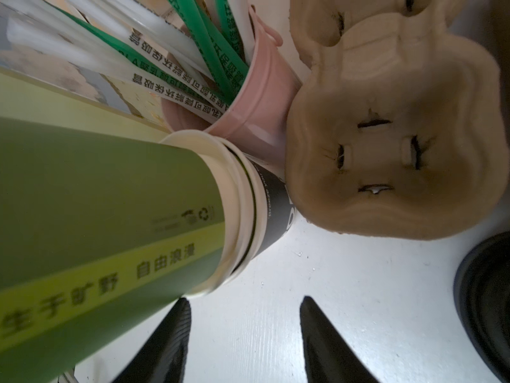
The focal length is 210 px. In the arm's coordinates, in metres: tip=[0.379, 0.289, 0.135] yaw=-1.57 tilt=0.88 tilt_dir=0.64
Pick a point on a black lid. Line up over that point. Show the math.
Black lid: at (487, 294)
Where the gripper would land: (242, 308)
Offset right in the picture ~ 0.096 m
Offset up in the picture ~ -0.001 m
Picture right, in the arm's axes = (cos(yaw), sin(yaw)) = (cos(-1.57), sin(-1.57)) = (0.001, -1.000)
Picture up, in the arm's axes = (-sin(yaw), cos(yaw)) = (1.000, 0.001)
Move = offset right * picture right + offset up * picture up = 0.096 * (0.001, -1.000) + (-0.001) * (1.000, 0.001) = (-0.001, -0.096) m
New position = tip + move = (0.379, 0.289) + (-0.001, -0.096) = (0.378, 0.193) m
Distance to move = sqrt((-0.001)**2 + (-0.096)**2) = 0.096 m
Lined up already (within 0.02 m)? 0.096 >= 0.02, so no
